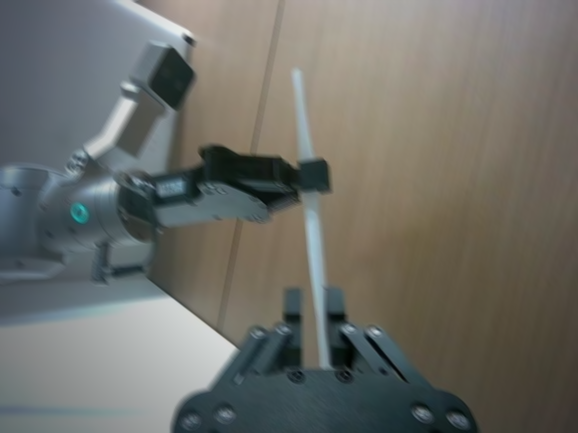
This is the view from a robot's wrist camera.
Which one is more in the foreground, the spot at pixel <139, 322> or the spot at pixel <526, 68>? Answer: spot at pixel <526, 68>
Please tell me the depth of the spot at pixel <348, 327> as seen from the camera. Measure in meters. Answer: 0.138
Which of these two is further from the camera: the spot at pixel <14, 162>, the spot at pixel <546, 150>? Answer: spot at pixel <14, 162>
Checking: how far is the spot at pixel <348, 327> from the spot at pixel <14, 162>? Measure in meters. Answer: 0.830
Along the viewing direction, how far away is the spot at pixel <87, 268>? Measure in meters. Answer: 0.846
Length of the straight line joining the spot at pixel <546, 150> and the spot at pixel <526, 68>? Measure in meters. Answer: 0.098
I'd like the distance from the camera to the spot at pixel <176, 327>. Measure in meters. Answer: 0.718
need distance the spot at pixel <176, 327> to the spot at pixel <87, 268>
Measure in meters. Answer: 0.305
